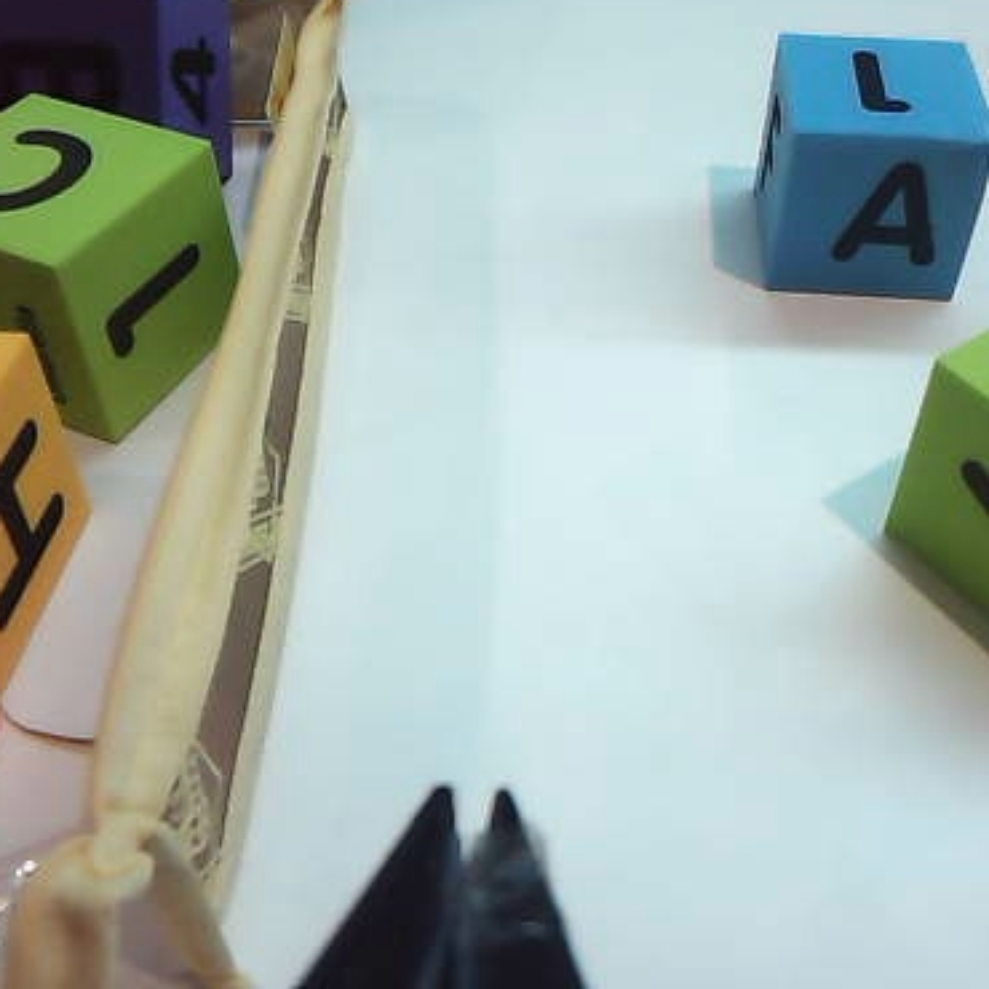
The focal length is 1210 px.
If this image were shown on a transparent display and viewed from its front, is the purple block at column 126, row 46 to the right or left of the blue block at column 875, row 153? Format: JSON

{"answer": "left"}

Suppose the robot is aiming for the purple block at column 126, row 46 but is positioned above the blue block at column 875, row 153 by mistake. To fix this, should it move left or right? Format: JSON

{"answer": "left"}

